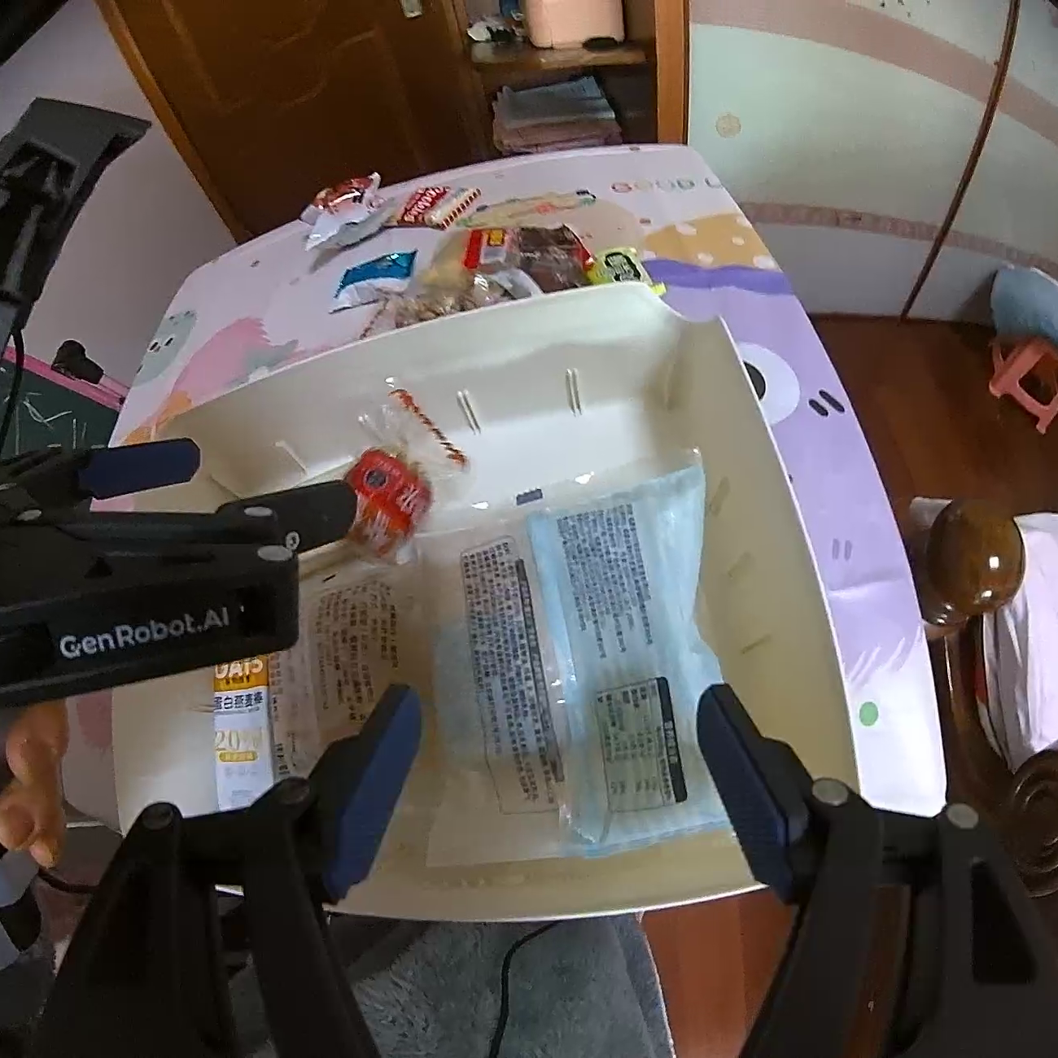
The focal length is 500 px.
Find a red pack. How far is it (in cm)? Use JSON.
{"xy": [387, 507], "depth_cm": 22.4}
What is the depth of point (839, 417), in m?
0.263
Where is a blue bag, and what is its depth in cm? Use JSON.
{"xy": [621, 649], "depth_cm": 16.9}
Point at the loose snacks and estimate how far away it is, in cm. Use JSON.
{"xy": [474, 268], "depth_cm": 29.4}
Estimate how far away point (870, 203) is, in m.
0.737
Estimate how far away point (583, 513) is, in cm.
19.1
